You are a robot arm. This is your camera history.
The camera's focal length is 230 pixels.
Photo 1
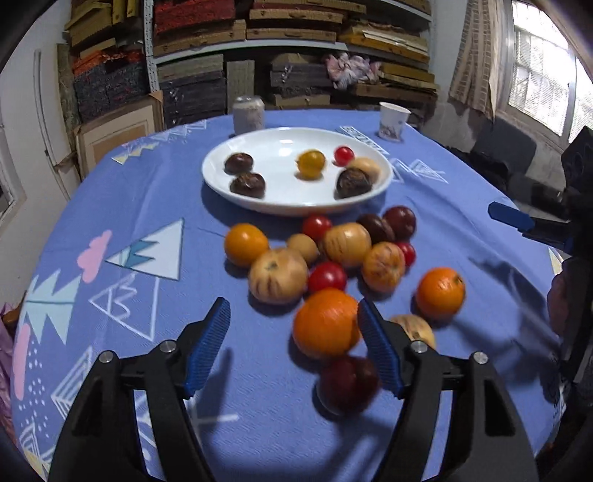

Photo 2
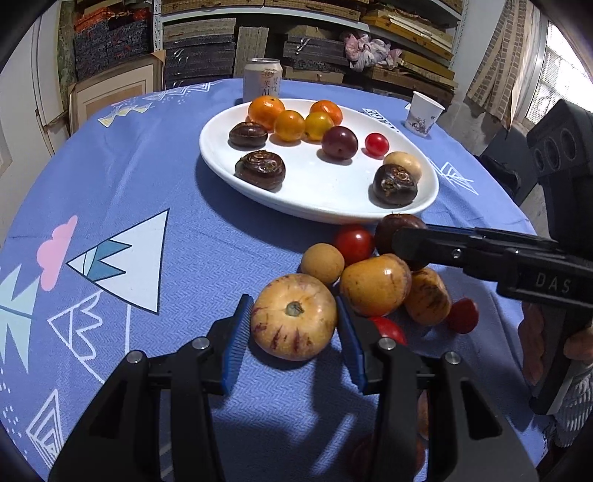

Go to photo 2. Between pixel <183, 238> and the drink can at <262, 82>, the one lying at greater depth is the drink can at <262, 82>.
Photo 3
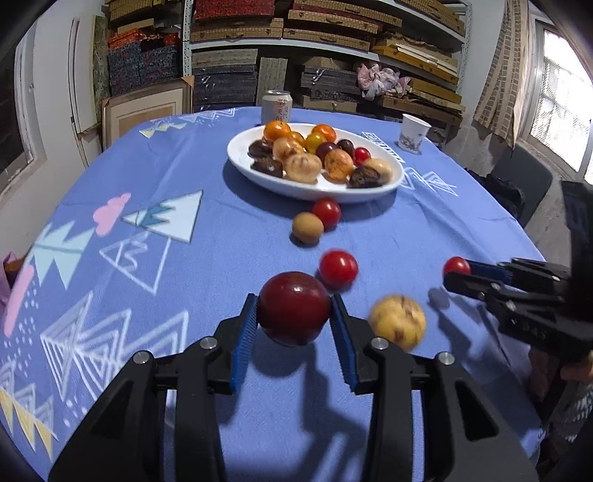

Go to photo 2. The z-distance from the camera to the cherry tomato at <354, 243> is 147 mm.
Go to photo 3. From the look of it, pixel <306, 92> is 1205 mm from the camera.
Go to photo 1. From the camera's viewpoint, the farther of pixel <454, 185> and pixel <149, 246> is pixel <454, 185>.
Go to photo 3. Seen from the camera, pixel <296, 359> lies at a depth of 141 mm.
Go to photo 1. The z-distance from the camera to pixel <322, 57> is 1121 mm.
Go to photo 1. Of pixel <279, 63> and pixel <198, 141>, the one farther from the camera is pixel <279, 63>.
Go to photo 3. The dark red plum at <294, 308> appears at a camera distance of 102 mm.
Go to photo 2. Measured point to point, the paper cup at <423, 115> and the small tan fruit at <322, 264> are 423 mm apart.
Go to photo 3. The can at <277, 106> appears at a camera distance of 406 mm.
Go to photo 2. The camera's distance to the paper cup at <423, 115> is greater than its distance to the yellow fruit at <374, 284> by 236 mm.
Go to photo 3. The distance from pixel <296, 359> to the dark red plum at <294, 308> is 62 mm.
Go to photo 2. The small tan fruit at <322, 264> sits 137 mm from the camera.
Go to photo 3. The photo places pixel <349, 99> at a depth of 1228 mm.
